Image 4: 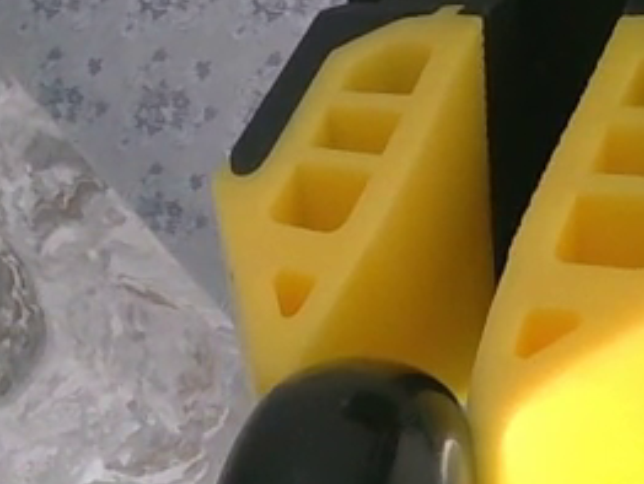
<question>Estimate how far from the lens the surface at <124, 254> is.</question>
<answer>roughly 63.9 centimeters</answer>
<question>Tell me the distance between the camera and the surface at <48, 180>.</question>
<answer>roughly 62.5 centimeters</answer>
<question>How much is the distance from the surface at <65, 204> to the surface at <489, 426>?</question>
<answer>roughly 56.5 centimeters</answer>
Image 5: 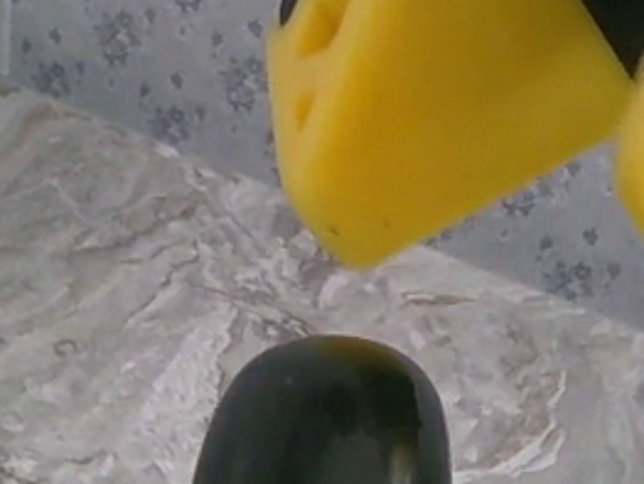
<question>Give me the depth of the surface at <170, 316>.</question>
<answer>roughly 56.1 centimeters</answer>
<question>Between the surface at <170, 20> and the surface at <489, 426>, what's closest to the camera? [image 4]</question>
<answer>the surface at <489, 426></answer>
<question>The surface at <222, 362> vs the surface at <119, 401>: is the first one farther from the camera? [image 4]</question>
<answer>yes</answer>
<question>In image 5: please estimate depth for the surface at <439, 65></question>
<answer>roughly 12.9 centimeters</answer>
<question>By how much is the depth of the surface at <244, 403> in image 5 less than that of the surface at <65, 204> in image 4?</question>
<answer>55.0 centimeters</answer>
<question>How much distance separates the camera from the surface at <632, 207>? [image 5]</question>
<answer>roughly 7.6 centimeters</answer>
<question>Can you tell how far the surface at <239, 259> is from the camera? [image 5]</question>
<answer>roughly 62.4 centimeters</answer>
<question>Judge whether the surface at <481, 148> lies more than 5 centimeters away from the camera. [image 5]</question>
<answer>yes</answer>
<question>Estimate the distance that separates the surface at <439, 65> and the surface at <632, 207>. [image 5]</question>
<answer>roughly 5.7 centimeters</answer>
